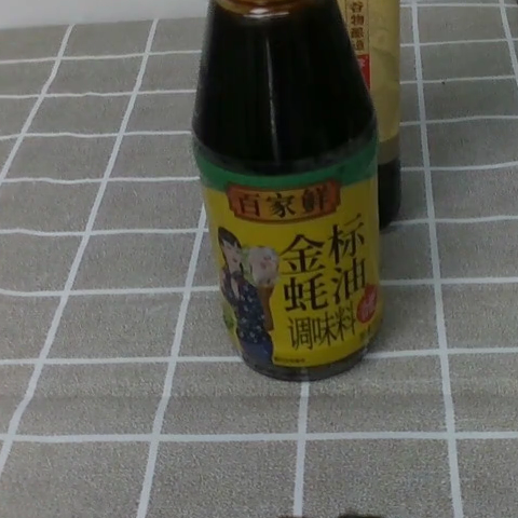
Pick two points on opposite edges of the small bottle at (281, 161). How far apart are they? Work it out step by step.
True size ≈ 5.2 cm
Edges: (197, 164), (376, 159)
Apparent size = sqrt((376 - 197)^2 + (164 - 159)^2) = 179 px
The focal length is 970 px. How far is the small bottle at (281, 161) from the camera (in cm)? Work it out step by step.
Depth = focal length * true size / apparent size = 970 * 5.2 / 179 = 28.2 cm
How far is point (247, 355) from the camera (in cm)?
32.4
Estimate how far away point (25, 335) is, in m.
0.350
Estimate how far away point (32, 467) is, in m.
0.302
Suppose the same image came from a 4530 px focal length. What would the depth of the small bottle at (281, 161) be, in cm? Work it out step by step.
Depth = focal length * true size / apparent size = 4530 * 5.2 / 179 = 131.6 cm
